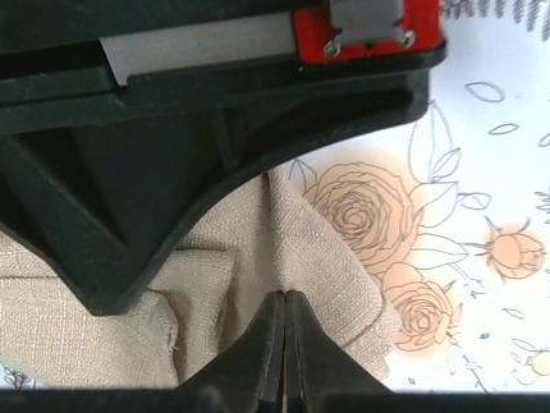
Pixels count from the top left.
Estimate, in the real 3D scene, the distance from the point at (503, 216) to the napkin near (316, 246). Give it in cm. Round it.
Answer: 7 centimetres
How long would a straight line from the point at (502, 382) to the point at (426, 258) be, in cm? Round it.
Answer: 6 centimetres
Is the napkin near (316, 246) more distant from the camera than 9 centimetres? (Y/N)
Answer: Y
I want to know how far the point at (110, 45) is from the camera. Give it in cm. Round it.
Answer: 8 centimetres
